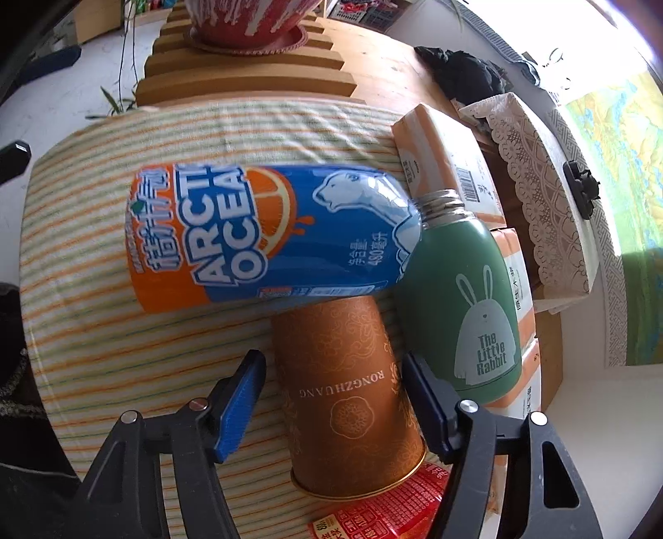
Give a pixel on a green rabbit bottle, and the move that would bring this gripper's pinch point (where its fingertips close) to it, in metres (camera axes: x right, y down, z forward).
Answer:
[460, 307], offset (0.063, -0.027, -0.012)

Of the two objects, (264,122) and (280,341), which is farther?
(264,122)

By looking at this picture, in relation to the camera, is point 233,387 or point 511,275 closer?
point 233,387

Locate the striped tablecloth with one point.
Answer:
(83, 331)

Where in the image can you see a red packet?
(381, 514)

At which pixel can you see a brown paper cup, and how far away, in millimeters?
(348, 398), 93 millimeters

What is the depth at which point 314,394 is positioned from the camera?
0.312 feet

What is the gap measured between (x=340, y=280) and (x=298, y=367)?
0.132 ft

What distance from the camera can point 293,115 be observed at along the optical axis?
0.549 ft

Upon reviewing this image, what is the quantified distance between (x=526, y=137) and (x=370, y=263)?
904mm

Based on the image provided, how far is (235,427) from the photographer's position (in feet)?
0.260

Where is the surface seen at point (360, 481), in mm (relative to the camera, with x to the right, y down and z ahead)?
(11, 79, 81)

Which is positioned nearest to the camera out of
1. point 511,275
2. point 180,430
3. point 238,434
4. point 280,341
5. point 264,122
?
point 180,430

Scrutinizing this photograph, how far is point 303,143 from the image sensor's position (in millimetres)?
167

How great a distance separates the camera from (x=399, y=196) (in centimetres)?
11.0

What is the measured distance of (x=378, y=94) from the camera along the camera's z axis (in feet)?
2.178

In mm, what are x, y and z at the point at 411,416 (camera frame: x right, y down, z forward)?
(36, 59, 103)

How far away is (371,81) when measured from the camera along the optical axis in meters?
0.665

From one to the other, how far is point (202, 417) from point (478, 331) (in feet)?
0.421

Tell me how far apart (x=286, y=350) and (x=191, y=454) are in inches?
2.37

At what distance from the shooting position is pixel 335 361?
3.83 inches
